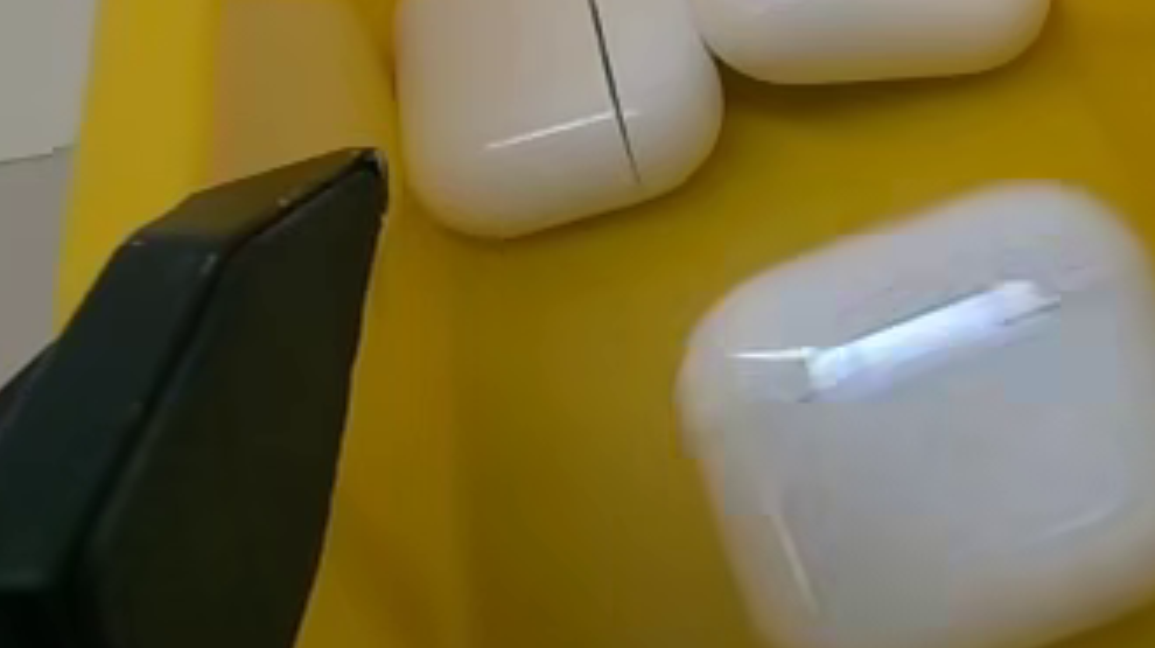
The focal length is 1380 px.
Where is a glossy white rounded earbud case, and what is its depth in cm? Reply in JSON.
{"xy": [953, 436], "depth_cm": 14.1}
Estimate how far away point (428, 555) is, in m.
0.147
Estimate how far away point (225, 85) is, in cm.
12.6
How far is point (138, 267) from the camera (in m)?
0.073
